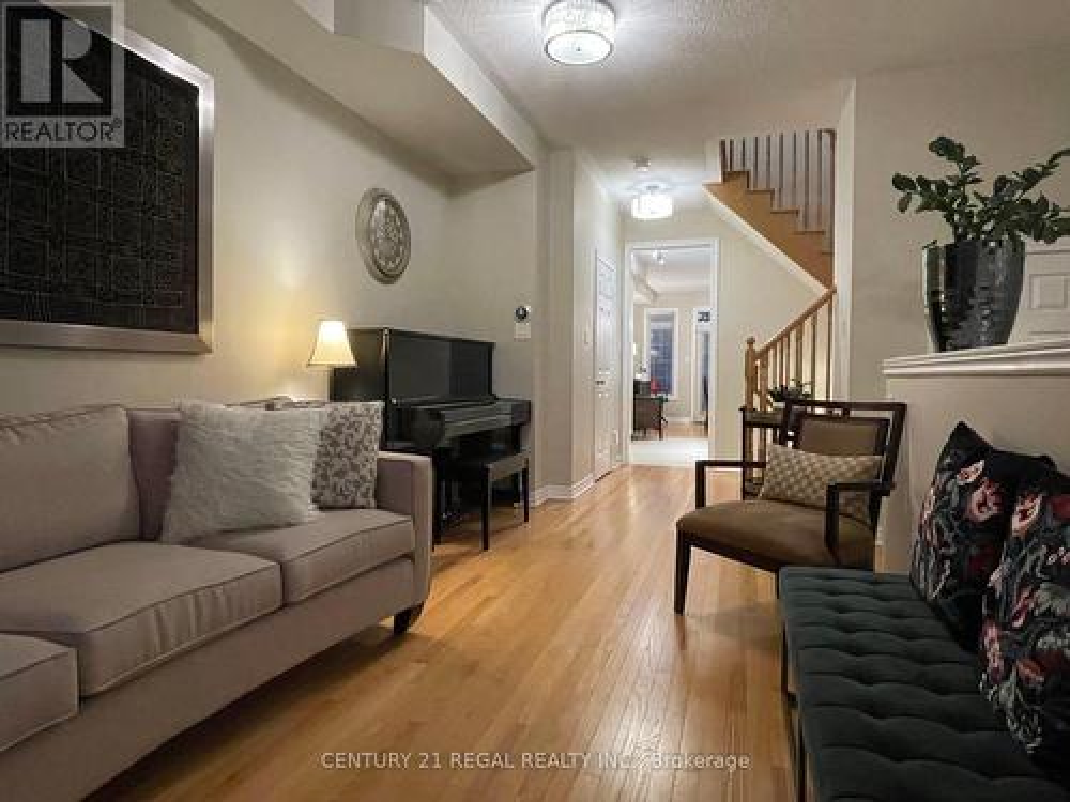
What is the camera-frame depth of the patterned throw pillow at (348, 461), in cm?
229.7
